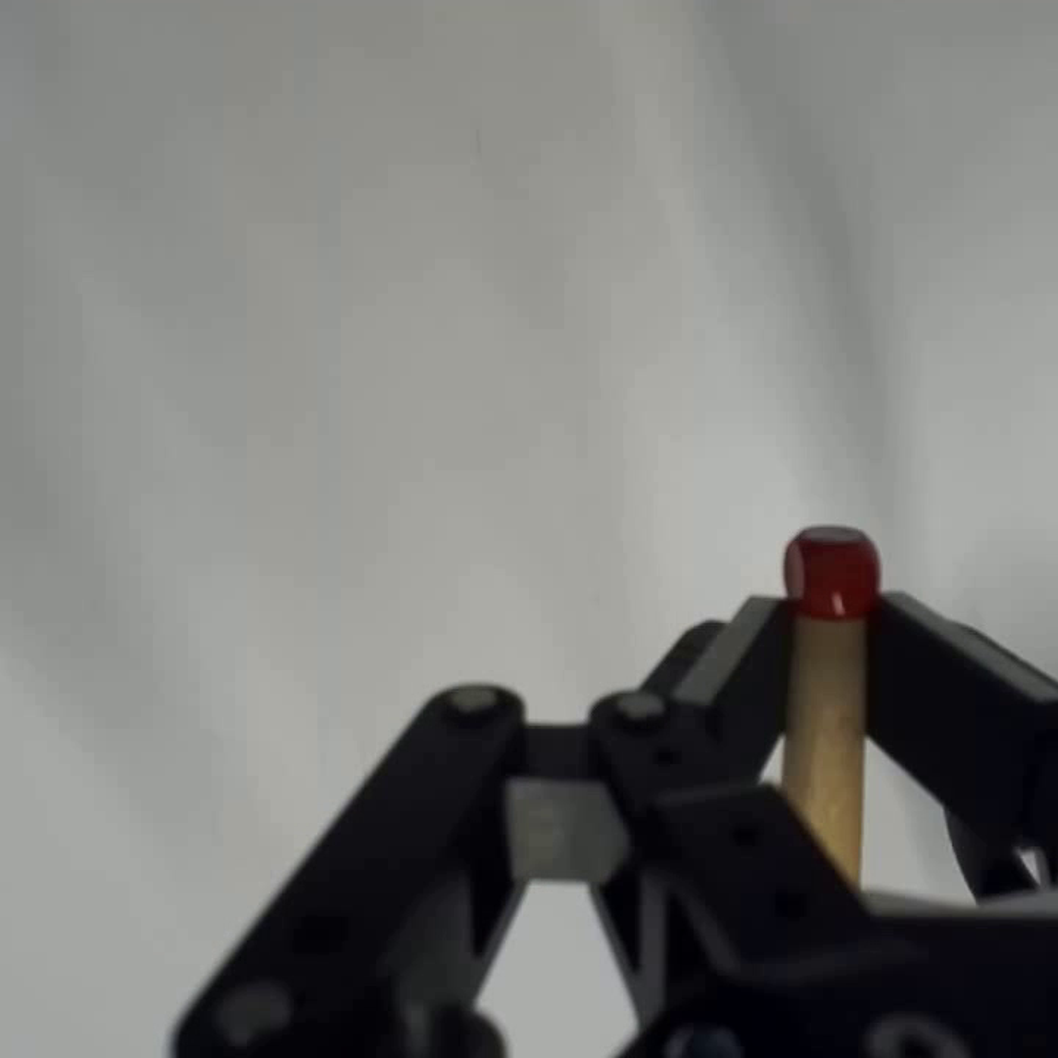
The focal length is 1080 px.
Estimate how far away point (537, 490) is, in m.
0.29
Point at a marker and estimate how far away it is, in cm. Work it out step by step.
Position in the image: (823, 720)
Edges: (788, 706), (866, 707)
Span in pixels = √((866 - 788)² + (707 - 706)²) = 78 px
Real span ≈ 1.2 cm
Depth = focal length × real span / span in pixels = 1080 × 1.2 / 78 = 16.6 cm
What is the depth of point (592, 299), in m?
0.26
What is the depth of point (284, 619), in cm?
32.2
